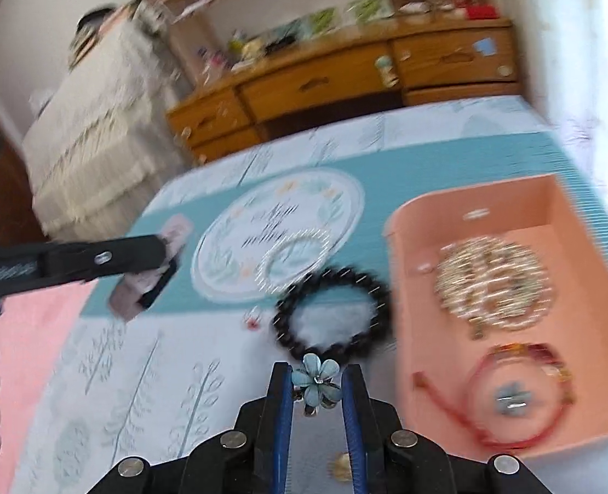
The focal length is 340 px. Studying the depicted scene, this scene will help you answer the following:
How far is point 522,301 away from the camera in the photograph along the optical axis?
173 mm

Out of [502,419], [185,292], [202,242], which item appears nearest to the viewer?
[502,419]

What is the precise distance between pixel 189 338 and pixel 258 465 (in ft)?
0.818

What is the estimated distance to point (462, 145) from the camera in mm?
345

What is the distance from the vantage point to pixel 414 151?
0.370 meters

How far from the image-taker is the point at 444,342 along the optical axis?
0.189 meters

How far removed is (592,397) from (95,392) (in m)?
0.434

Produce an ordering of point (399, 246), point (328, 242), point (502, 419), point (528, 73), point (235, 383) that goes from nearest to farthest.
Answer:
point (502, 419) → point (399, 246) → point (235, 383) → point (328, 242) → point (528, 73)

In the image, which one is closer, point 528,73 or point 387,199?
point 387,199

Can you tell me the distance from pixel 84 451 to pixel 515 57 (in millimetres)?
1139

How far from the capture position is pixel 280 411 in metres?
0.080

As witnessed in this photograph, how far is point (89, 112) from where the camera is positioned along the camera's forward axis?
128.7 centimetres

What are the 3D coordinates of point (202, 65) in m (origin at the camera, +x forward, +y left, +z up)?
(1.291, 0.443, 0.817)

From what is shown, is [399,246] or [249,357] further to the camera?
[249,357]

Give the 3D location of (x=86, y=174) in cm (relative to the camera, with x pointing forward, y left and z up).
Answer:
(138.9, 106.4, 39.2)

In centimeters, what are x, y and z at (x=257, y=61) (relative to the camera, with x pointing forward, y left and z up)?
(122.7, 19.3, 77.2)

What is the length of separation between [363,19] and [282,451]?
5.029ft

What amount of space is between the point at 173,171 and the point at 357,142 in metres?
1.079

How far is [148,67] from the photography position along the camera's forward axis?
3.800 feet

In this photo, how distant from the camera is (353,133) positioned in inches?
18.38

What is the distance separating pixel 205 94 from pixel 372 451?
3.956ft

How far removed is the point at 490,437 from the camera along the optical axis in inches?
5.36

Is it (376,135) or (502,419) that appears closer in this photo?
(502,419)
